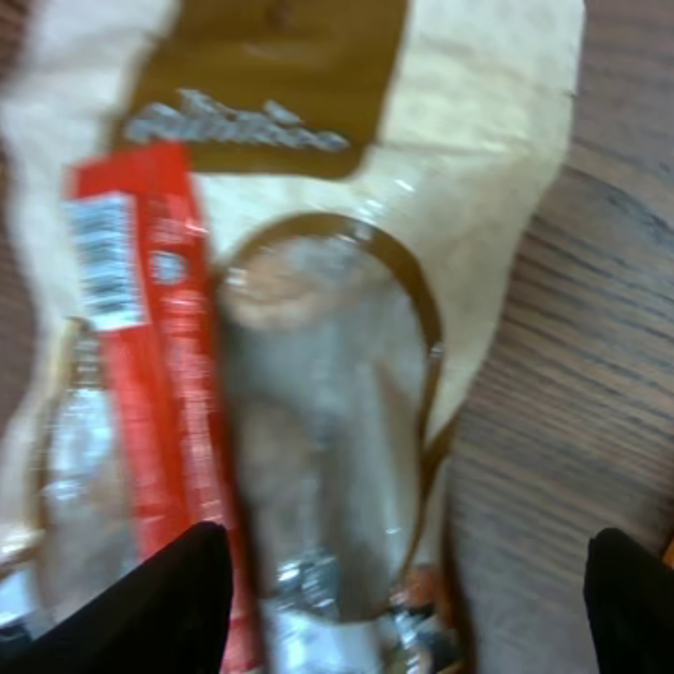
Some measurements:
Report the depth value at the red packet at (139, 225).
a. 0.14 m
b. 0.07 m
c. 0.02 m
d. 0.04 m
a.
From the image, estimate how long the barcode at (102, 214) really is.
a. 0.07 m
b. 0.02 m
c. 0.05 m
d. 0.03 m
d.
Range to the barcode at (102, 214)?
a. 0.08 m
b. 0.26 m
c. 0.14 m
c.
